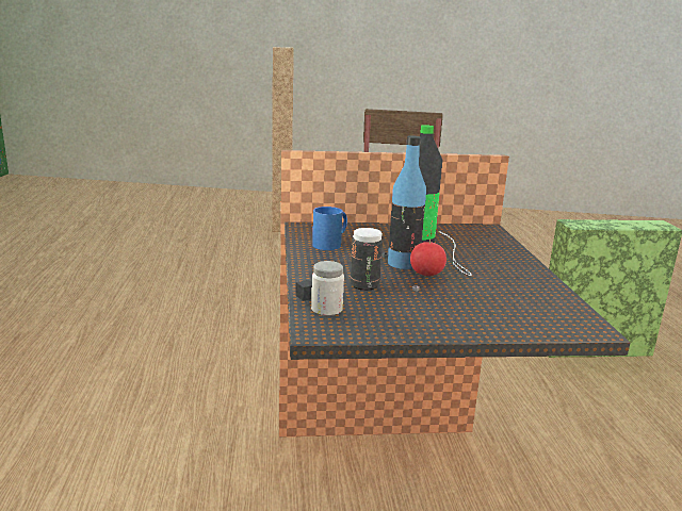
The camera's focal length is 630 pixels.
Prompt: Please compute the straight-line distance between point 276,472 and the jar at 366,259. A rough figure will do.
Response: ~90 centimetres

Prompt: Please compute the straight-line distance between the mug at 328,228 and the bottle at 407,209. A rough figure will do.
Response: ~23 centimetres

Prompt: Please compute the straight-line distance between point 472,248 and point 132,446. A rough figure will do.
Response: ~122 centimetres

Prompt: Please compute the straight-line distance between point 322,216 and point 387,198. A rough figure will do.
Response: ~33 centimetres

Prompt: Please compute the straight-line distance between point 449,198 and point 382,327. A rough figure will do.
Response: ~75 centimetres

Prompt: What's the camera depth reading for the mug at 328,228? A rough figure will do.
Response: ~154 centimetres

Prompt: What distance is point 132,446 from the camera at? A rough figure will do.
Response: ~197 centimetres

